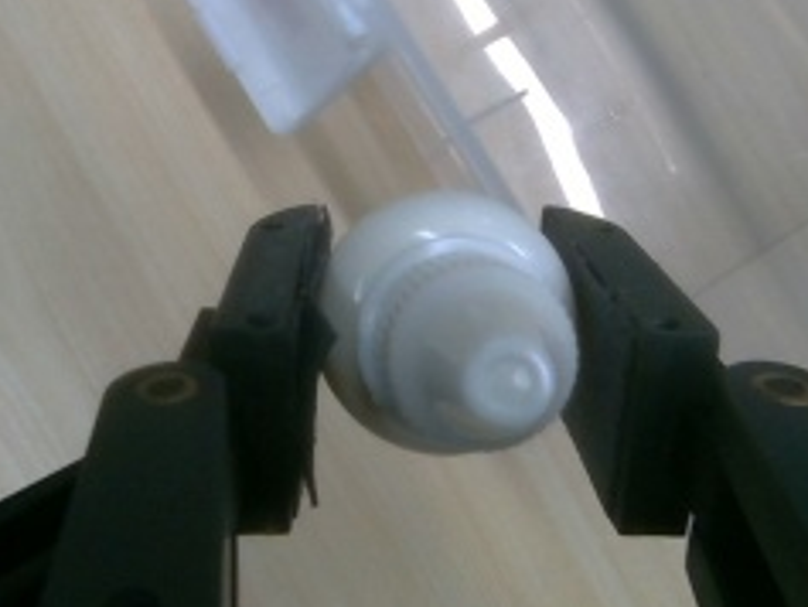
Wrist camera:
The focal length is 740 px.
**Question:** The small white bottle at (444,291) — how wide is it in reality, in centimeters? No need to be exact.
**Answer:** 3 centimeters

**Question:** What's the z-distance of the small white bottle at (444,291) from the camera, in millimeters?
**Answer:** 79 millimeters

